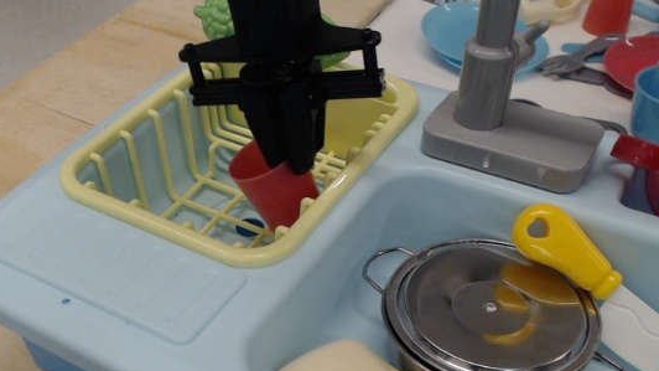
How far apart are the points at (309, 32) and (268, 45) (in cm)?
2.5
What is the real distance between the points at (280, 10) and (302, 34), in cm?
2.2
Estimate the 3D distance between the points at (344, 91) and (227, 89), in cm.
6.2
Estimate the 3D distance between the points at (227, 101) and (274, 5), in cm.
6.3
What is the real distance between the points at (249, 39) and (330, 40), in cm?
3.8
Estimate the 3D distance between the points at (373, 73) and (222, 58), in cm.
7.4
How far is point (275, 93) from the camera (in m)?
0.376
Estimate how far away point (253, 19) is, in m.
0.346
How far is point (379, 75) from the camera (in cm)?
35.7
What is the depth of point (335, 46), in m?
0.348
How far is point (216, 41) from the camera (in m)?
0.382
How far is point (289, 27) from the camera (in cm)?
34.4
